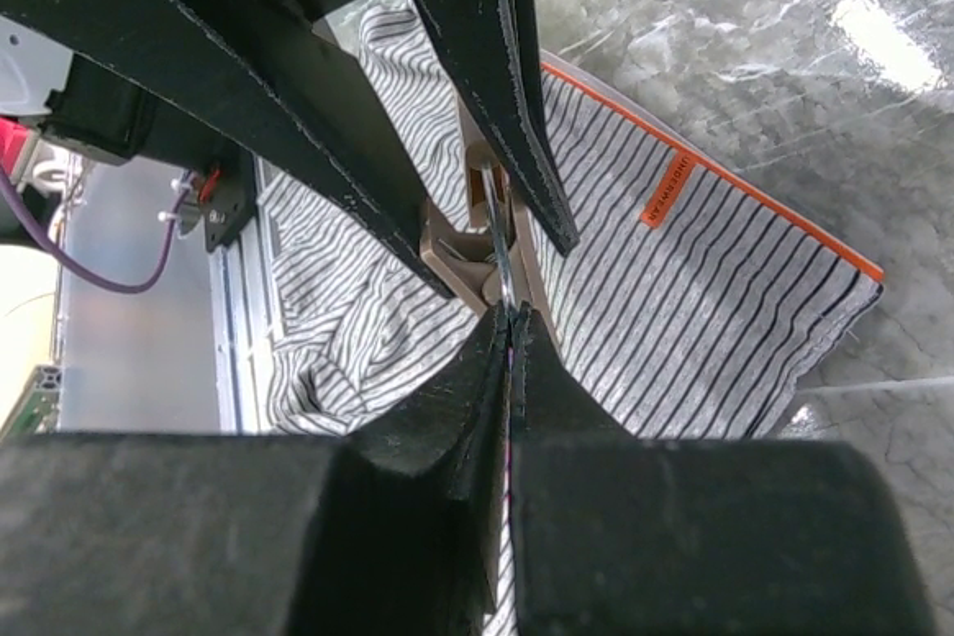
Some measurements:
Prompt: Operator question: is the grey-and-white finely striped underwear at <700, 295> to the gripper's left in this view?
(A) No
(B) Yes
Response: (A)

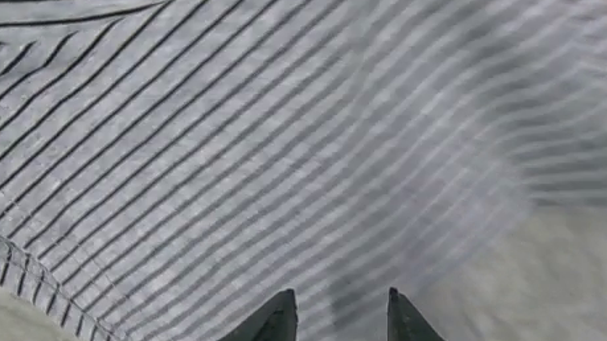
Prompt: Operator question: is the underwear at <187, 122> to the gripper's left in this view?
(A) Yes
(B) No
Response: (A)

